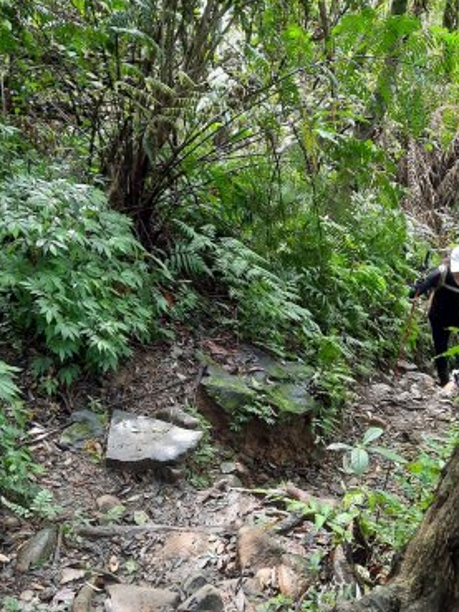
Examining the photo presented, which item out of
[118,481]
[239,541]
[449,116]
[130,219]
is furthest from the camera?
[449,116]

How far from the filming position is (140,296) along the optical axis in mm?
4711

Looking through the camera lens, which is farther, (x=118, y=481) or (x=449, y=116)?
(x=449, y=116)

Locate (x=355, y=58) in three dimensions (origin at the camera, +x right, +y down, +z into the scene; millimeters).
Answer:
(1029, -1985, 5147)

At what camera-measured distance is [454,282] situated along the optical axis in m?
5.67

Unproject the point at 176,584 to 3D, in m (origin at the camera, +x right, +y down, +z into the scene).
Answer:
(-0.25, 1.32, 2.78)

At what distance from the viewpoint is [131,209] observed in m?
5.13

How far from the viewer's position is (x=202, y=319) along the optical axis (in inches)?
205

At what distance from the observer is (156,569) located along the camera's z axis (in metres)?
2.90

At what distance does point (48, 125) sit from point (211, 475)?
3.82 metres

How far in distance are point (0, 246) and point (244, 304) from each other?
203cm

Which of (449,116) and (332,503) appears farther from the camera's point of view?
(449,116)

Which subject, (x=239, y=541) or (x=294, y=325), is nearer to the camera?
(x=239, y=541)

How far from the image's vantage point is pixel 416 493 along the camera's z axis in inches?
113

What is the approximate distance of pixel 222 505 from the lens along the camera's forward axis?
349cm

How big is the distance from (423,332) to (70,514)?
5.34m

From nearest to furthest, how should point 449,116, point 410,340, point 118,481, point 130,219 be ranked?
point 118,481
point 130,219
point 449,116
point 410,340

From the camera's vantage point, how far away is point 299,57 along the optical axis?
17.0 feet

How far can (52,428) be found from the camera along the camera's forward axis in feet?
12.4

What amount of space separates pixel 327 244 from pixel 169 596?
401 centimetres

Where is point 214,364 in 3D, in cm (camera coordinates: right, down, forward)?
(-11, 46, 472)

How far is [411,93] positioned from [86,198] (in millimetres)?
2828

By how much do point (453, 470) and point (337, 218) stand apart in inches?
190
